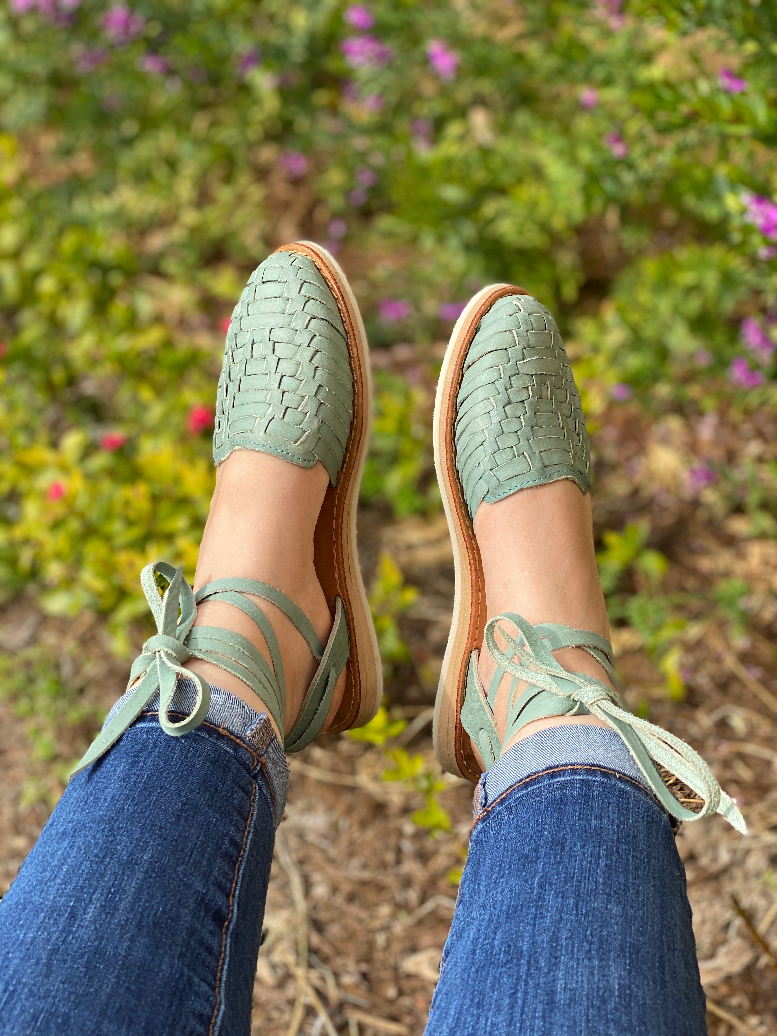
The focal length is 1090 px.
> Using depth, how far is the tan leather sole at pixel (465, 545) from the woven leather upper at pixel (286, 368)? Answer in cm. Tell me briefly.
roughly 12.4 centimetres
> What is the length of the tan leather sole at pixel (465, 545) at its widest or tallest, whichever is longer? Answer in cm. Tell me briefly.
I'd put the tan leather sole at pixel (465, 545) at 22.9 centimetres.
